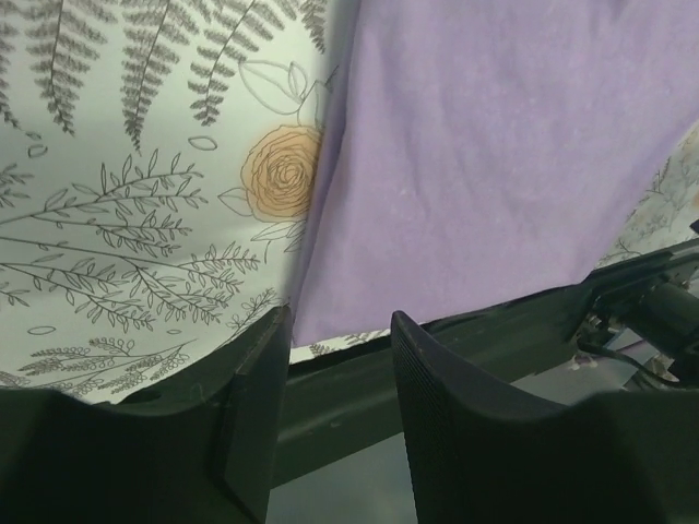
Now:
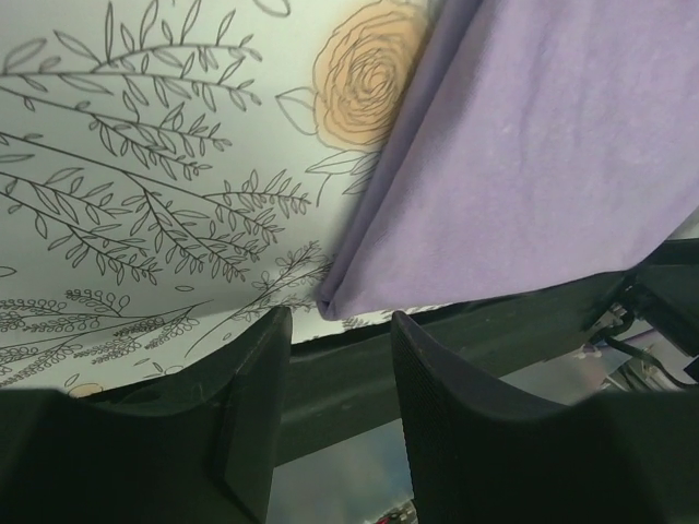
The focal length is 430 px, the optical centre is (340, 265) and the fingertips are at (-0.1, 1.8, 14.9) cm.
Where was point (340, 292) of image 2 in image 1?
[296, 325]
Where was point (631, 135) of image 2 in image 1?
[519, 180]
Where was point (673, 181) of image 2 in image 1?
[585, 207]
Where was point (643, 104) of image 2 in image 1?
[519, 157]
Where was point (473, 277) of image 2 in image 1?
[412, 304]
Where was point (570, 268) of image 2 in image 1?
[509, 288]
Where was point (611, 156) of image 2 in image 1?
[507, 197]
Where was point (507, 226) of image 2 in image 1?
[430, 261]
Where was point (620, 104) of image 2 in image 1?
[498, 160]
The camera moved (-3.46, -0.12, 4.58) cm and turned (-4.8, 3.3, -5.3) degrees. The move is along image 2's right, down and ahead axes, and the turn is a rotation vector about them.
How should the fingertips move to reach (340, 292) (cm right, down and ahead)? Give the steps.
In image 1: (296, 325)
Lens distortion: small
Without the rotation = (296, 325) rotated by (4.8, -3.3, 5.3) degrees = (268, 284)
Shift in x = 268 - 340 = -72 px
Pixels from centre = 268 - 340 = -72 px
Depth = (focal length * move right - pixels from centre * move ahead) / shift = (430 * (-3.46) - (-72) * 4.58) / (-72) = (-1487.8 - (-329.76)) / (-72) = -1158.04 / (-72) = 16.1 cm
Right of the camera = (x - centre x) * depth / focal length = (340 - 340) * 16.1 / 430 = 0.0 cm
Down from the camera = (y - centre y) * depth / focal length = (292 - 265) * 16.1 / 430 = 1.0 cm
Offset = (right, down, depth) - fingertips = (0.0, 1.0, 16.1) - (-0.1, 1.8, 14.9) = (0.1, -0.8, 1.2) cm
If I closed now, would that point be between the fingertips? maybe
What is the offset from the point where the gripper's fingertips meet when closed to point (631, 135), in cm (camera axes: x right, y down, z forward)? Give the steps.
In image 1: (519, 180)
Lens distortion: small
Without the rotation = (519, 180) rotated by (4.8, -3.3, 5.3) degrees = (502, 160)
Shift in x = 502 - 631 = -129 px
Pixels from centre = 502 - 340 = 162 px
Depth = (focal length * move right - pixels from centre * move ahead) / shift = (430 * (-3.46) - 162 * 4.58) / (-129) = (-1487.8 - 741.96) / (-129) = -2229.76 / (-129) = 17.3 cm
Right of the camera: about 11.9 cm
Down from the camera: about -5.3 cm
Offset = (right, down, depth) - fingertips = (11.9, -5.3, 17.3) - (-0.1, 1.8, 14.9) = (12.0, -7.1, 2.4) cm
If I closed now, would that point be between the fingertips? no
